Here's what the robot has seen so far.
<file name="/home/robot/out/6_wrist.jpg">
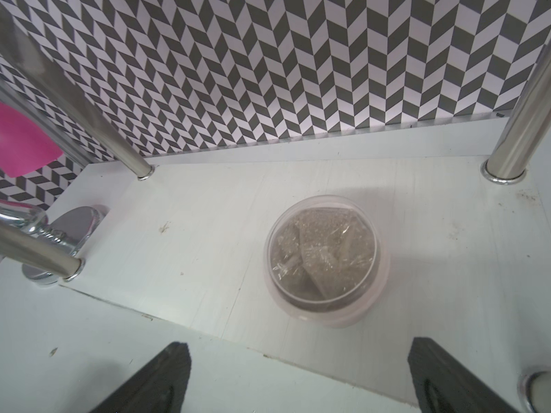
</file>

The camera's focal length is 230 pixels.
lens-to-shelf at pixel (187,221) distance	27.7 cm
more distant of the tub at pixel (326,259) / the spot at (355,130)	the spot at (355,130)
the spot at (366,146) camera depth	36.2 cm
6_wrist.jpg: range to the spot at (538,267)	15.0 cm
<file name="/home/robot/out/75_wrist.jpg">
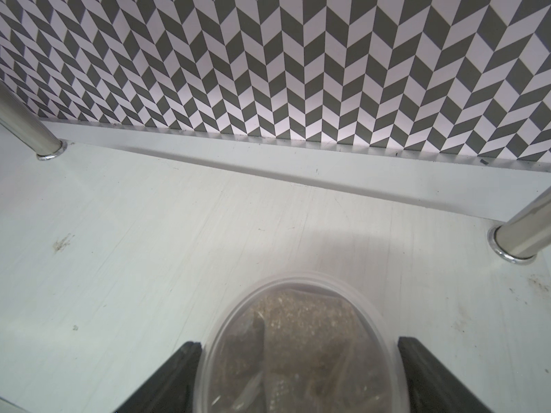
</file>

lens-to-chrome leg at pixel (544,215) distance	13.1 cm
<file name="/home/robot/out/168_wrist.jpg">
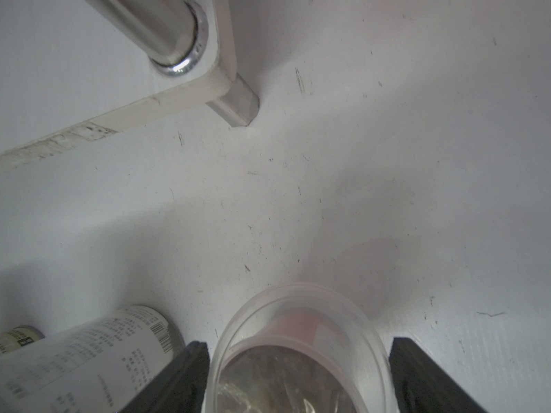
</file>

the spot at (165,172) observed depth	18.2 cm
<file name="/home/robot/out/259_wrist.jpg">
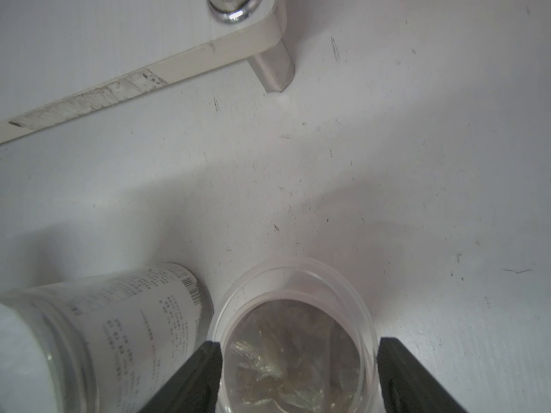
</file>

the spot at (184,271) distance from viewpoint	17.7 cm
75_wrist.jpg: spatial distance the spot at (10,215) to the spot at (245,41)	27.8 cm
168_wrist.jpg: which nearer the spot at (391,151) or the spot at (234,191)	the spot at (391,151)
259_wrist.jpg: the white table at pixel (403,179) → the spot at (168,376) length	18.2 cm
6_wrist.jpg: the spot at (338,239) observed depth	14.2 cm
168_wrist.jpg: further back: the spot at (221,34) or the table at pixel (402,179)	the table at pixel (402,179)
